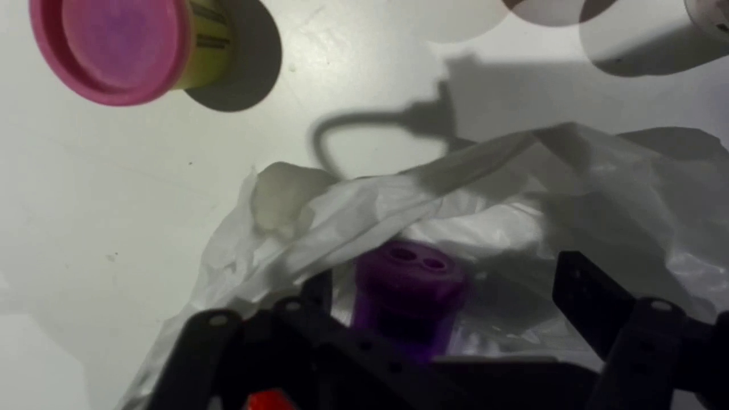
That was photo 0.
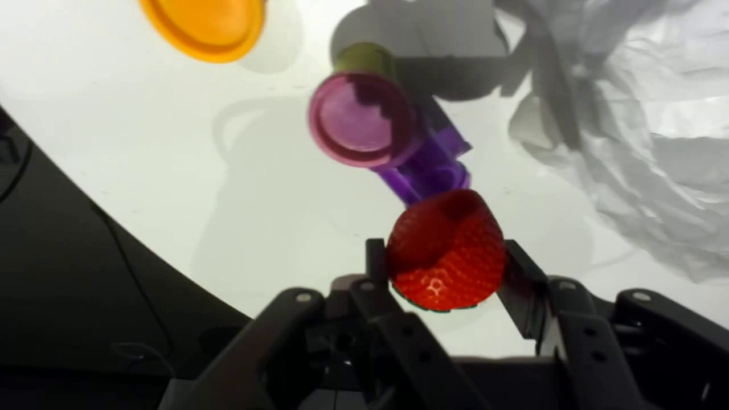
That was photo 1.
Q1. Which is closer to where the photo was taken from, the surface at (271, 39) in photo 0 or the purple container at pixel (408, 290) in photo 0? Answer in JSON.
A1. {"value": "purple container at pixel (408, 290) in photo 0"}

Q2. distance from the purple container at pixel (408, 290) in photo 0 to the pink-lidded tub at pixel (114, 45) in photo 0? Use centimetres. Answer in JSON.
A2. {"value_cm": 12.8}

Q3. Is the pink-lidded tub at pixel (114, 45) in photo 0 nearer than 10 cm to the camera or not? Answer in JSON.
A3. {"value": false}

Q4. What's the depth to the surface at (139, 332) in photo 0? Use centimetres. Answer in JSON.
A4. {"value_cm": 23.0}

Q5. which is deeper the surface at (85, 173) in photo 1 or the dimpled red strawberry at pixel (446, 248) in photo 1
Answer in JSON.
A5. {"value": "surface at (85, 173) in photo 1"}

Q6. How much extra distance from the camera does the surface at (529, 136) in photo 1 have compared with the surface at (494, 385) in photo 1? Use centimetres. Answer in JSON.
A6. {"value_cm": 17.2}

